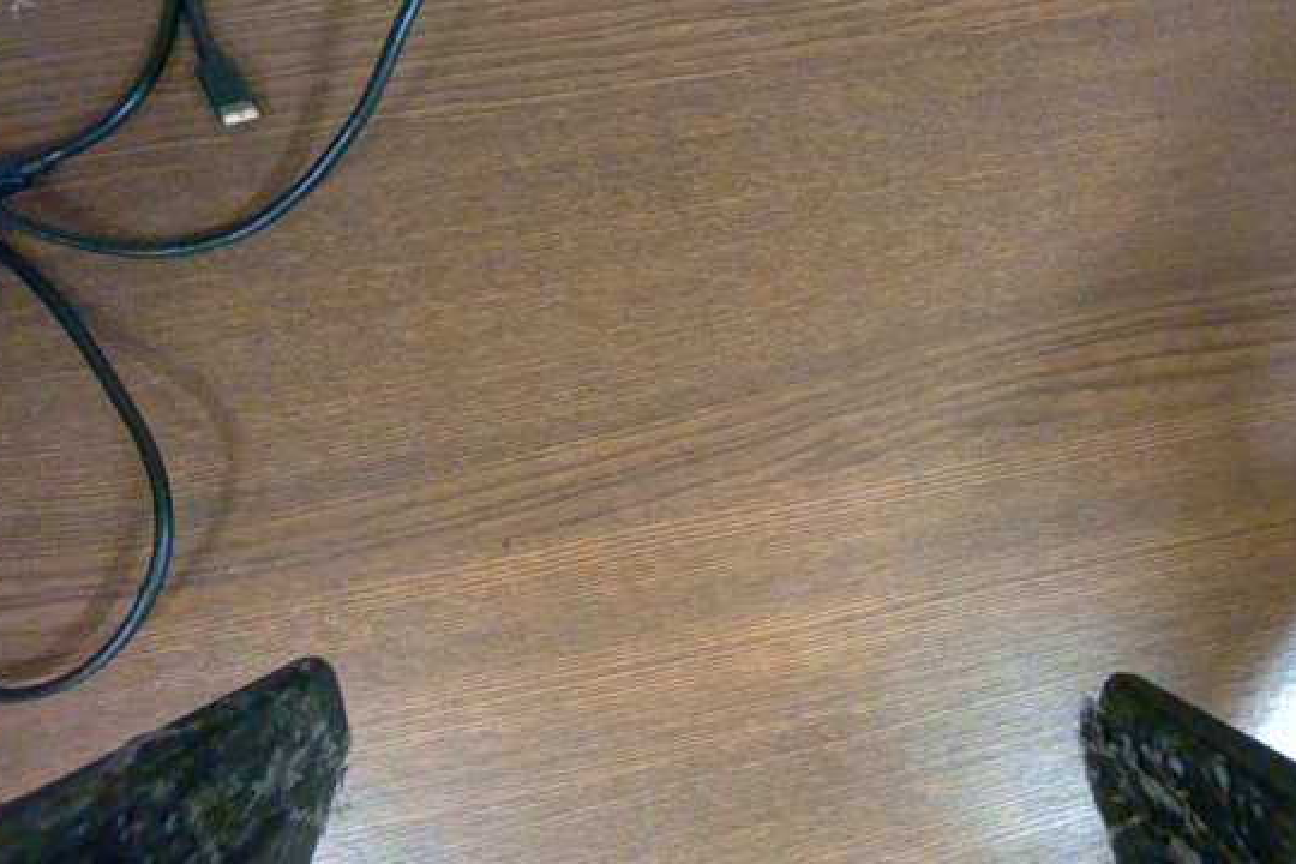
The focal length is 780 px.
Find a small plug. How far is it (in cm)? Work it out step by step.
Pixel: (222, 80)
Opposite edges: (209, 53), (244, 124)
Apparent size = √((244 − 209)² + (124 − 53)²) = 79 px
Physical size ≈ 3.1 cm
Distance from the camera = focal length × physical size / apparent size = 780 × 3.1 / 79 = 30.6 cm
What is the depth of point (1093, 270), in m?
0.332
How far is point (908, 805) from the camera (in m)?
0.321
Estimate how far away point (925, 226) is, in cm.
32.8
